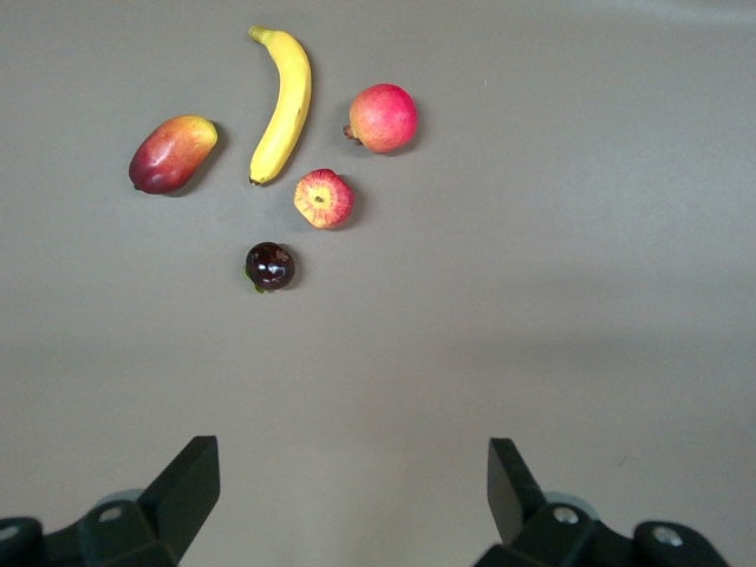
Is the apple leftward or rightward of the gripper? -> left
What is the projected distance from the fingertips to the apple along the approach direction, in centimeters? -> 37.6
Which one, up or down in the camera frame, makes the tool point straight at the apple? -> up
